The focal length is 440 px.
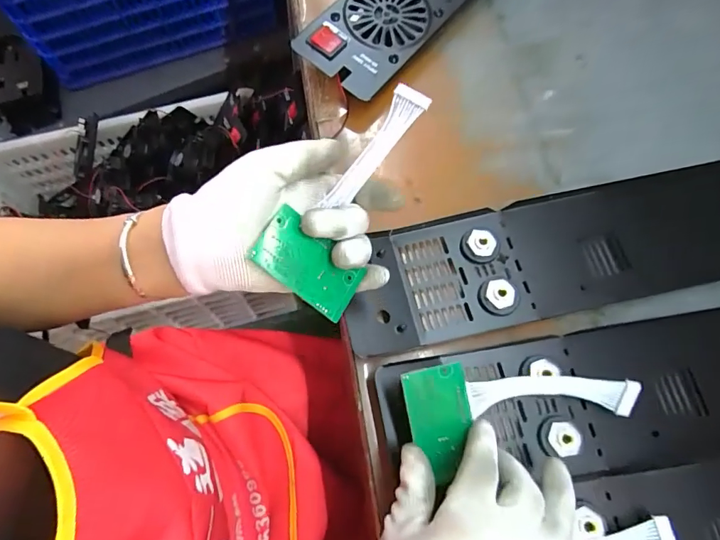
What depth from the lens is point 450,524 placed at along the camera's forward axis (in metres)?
0.236

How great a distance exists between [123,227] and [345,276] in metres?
0.151

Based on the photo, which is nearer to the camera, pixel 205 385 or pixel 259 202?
pixel 259 202

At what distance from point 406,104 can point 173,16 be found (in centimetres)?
104.2

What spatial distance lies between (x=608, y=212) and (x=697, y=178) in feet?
0.276

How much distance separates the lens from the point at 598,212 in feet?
1.273

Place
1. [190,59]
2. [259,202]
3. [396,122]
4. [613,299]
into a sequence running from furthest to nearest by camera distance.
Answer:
[190,59] → [613,299] → [396,122] → [259,202]

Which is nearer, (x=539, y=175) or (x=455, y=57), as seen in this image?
(x=539, y=175)

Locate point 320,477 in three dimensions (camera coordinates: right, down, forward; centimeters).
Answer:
(-4.4, 21.9, 45.9)

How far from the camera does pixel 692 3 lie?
19.23 inches

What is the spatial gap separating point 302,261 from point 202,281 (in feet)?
0.213

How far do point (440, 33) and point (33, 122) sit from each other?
1245 mm

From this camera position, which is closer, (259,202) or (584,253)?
(259,202)

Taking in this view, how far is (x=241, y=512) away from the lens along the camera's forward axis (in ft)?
1.341

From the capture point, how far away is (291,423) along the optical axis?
1.511 ft

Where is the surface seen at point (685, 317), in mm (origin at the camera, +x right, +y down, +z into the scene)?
(242, 36, 358)

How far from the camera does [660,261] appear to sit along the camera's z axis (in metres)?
0.378

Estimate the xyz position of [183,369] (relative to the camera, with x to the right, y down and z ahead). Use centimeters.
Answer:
(-18.3, 10.2, 43.4)

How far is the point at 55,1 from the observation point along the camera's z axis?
960 mm

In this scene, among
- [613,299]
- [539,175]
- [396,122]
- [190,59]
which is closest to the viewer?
[396,122]

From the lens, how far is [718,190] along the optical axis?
401 mm

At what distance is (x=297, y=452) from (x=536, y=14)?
1.697 ft

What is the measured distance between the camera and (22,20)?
3.152ft
